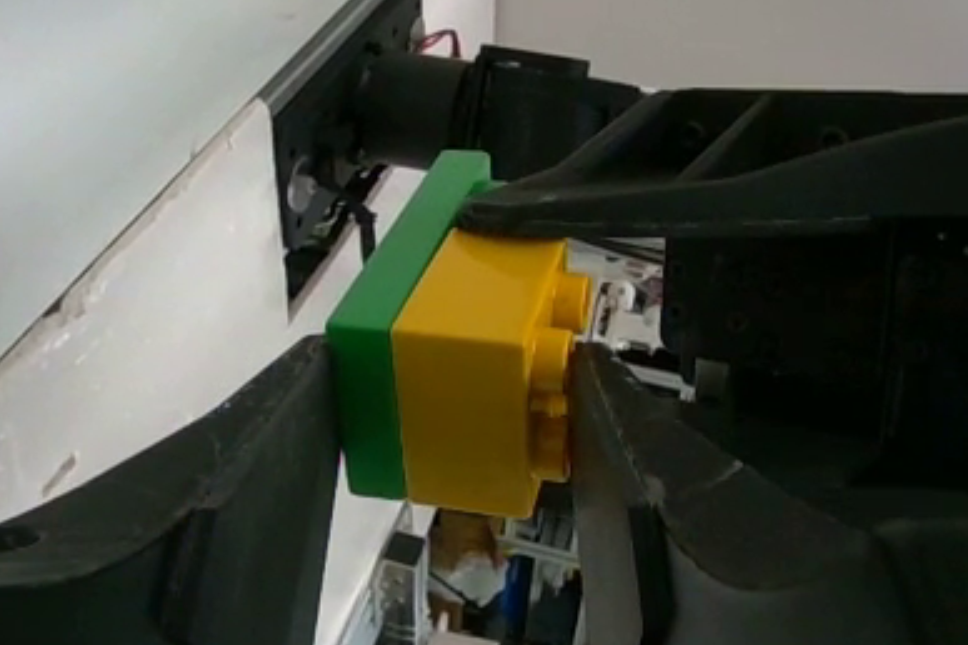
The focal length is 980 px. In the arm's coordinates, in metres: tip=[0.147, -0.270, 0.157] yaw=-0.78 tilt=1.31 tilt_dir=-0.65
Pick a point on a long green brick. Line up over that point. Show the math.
Long green brick: pixel (361, 323)
Spot straight below the gripper: left of the picture
Offset right in the picture ~ -0.011 m, ignoring height (the point only appears right of the landing spot because of the viewpoint)
Offset up in the picture ~ 0.017 m
Picture right, in the arm's axes = (cos(yaw), sin(yaw)) = (cos(-0.78), sin(-0.78)) = (0.711, -0.703)
Picture up, in the arm's axes = (-sin(yaw), cos(yaw)) = (0.703, 0.711)
Move = offset right * picture right + offset up * picture up = -0.011 * (0.711, -0.703) + 0.017 * (0.703, 0.711) = (0.004, 0.020) m
Goal = tip + move = (0.147, -0.270) + (0.004, 0.020) = (0.151, -0.250) m
Length of the move = sqrt(0.004**2 + 0.020**2) = 0.02040 m
Already lined up (within 0.02 m)? 0.02040 >= 0.02, so no
